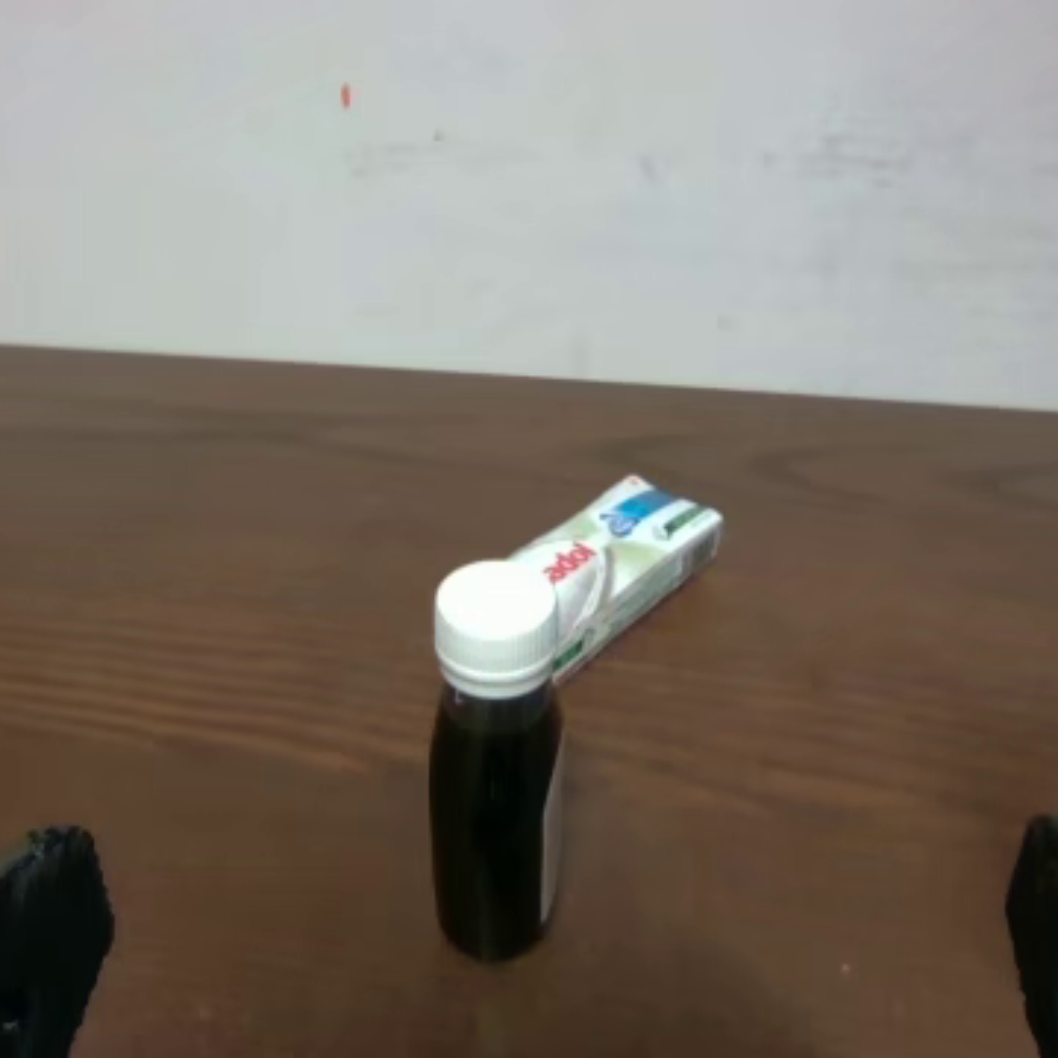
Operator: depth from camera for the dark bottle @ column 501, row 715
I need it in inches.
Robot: 9.2 in
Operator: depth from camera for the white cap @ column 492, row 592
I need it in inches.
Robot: 9.1 in
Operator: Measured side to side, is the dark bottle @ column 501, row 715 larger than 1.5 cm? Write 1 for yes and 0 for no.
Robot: 1
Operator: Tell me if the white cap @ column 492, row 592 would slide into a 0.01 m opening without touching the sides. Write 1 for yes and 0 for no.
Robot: 0
